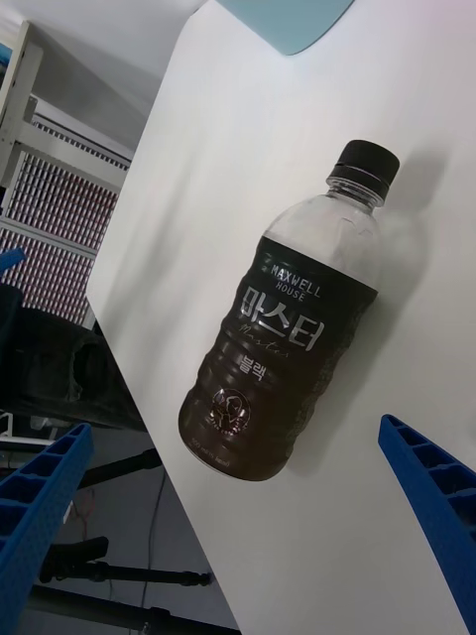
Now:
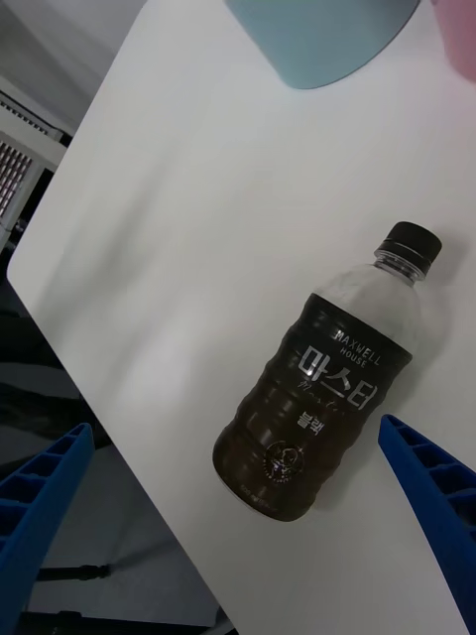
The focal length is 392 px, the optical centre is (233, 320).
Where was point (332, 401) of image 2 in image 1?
[273, 342]
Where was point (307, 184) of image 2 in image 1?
[298, 143]
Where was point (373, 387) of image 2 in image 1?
[318, 323]
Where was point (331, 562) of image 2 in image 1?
[311, 532]
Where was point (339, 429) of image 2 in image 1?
[286, 373]
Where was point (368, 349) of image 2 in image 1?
[304, 280]
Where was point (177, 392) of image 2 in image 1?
[191, 372]
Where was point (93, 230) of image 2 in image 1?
[141, 238]
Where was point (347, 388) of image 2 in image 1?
[286, 326]
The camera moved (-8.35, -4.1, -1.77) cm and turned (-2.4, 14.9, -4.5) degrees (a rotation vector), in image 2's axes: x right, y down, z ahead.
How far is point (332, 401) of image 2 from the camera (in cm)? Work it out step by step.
Match in image 1: (273, 342)
Lens distortion: small
Corrected for the turn = (273, 342) rotated by (2.4, -14.9, 4.5) degrees = (169, 325)
Disparity in x = 169 - 332 = -163 px
Pixels from centre = 169 - 233 = -64 px
Depth = (focal length × move right - pixels from centre × move ahead) / disparity = (392 × (-8.35) - (-64) × (-1.77)) / (-163) = (-3273.2 - 113.28) / (-163) = -3386.48 / (-163) = 20.8 cm
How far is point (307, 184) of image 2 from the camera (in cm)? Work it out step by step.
Match in image 1: (298, 143)
Lens distortion: small
Corrected for the turn = (298, 143) rotated by (2.4, -14.9, 4.5) degrees = (210, 127)
Disparity in x = 210 - 307 = -97 px
Pixels from centre = 210 - 233 = -23 px
Depth = (focal length × move right - pixels from centre × move ahead) / disparity = (392 × (-8.35) - (-23) × (-1.77)) / (-97) = (-3273.2 - 40.71) / (-97) = -3313.91 / (-97) = 34.2 cm
